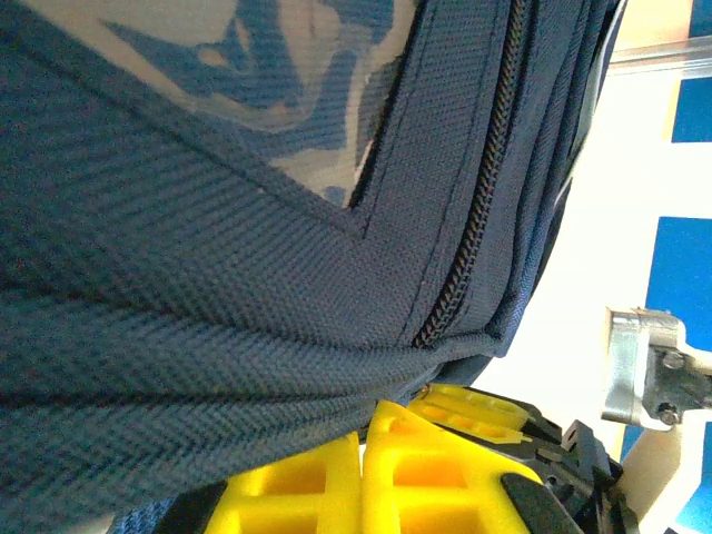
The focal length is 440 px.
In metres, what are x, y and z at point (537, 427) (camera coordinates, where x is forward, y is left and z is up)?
(0.196, -0.082, -0.073)

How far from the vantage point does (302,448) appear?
0.071m

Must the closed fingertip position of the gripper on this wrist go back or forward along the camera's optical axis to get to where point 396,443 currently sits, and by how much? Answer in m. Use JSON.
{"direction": "back", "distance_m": 0.021}

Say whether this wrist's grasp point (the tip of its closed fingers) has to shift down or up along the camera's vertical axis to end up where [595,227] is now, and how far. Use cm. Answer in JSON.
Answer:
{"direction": "up", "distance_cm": 9.6}

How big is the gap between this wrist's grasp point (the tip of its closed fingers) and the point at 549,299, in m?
0.683

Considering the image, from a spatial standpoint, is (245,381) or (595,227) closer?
(245,381)

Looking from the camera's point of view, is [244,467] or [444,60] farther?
[444,60]

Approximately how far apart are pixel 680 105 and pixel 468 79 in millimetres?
724

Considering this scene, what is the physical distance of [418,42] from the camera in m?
0.095

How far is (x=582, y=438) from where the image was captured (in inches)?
7.69

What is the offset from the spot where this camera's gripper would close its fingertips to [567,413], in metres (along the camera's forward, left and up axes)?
(0.575, -0.324, -0.192)

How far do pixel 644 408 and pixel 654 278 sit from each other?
58.3 cm

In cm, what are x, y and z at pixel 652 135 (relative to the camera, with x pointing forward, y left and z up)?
(65.5, -44.8, 19.9)

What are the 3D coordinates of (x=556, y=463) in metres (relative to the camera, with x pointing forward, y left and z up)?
(0.163, -0.075, -0.074)

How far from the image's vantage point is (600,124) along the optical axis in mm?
695

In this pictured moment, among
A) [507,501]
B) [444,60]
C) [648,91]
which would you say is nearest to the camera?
[507,501]

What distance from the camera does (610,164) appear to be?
680mm

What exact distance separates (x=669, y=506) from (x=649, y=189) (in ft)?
2.049

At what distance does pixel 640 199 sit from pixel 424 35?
27.41 inches

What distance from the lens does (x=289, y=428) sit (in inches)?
2.80

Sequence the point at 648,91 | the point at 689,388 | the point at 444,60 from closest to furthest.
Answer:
the point at 444,60, the point at 689,388, the point at 648,91

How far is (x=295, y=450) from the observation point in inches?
2.79

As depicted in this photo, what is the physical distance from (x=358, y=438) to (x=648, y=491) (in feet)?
0.481

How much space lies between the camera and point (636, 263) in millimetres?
645

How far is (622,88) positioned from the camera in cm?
68.3
